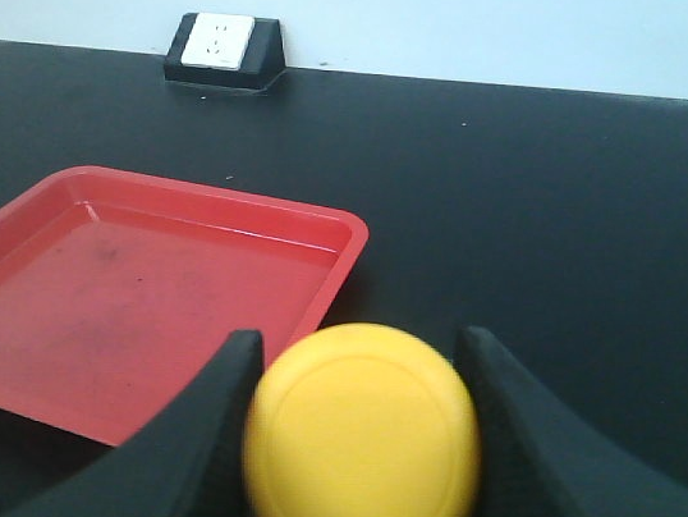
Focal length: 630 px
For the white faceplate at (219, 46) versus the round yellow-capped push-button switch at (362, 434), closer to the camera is the round yellow-capped push-button switch.
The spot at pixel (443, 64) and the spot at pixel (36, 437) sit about 655 mm from each other.
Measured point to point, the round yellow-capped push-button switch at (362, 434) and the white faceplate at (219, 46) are 852 mm apart.
